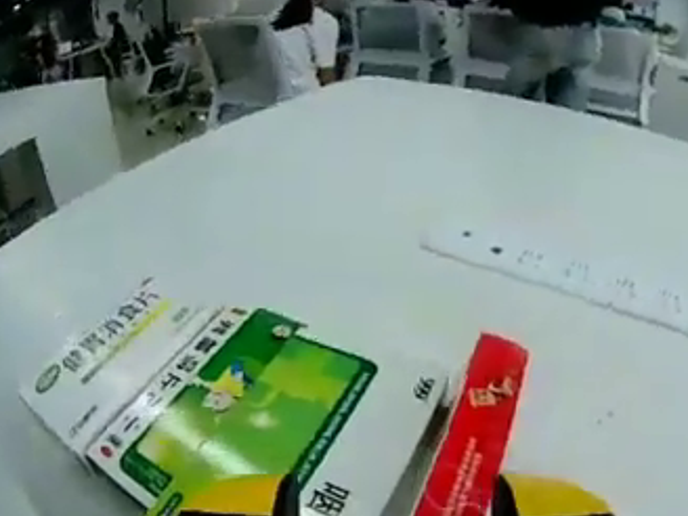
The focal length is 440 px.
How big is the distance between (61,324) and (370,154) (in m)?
0.41

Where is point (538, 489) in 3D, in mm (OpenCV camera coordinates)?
(45, 55, 87)

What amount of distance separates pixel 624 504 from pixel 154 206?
51.3 centimetres

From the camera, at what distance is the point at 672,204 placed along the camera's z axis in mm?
435

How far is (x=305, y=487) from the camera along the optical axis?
14.4 centimetres

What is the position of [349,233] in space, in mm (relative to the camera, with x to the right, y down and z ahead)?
(5, -22, 399)

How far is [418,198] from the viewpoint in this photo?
45.3 cm

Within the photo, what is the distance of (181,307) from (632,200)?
19.20 inches

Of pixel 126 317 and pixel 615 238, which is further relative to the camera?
pixel 615 238

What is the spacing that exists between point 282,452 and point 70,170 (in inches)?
77.09

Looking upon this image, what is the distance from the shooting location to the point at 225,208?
458mm

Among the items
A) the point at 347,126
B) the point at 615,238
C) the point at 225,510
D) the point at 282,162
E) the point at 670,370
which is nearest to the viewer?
the point at 225,510

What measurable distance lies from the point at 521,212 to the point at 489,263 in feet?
0.34

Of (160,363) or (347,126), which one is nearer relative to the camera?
(160,363)

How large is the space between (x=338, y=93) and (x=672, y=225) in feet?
2.15

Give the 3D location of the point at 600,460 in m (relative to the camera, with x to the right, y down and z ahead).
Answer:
(0.139, 0.111, 0.196)

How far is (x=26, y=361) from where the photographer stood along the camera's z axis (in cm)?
28.3

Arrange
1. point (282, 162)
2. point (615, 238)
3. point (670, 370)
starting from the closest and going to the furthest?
point (670, 370)
point (615, 238)
point (282, 162)

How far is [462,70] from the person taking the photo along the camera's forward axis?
2.14 metres

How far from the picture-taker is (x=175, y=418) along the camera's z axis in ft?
0.57

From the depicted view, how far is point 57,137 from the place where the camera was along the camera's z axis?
5.098ft

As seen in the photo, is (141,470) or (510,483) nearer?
(510,483)

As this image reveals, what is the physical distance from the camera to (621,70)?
203.6cm
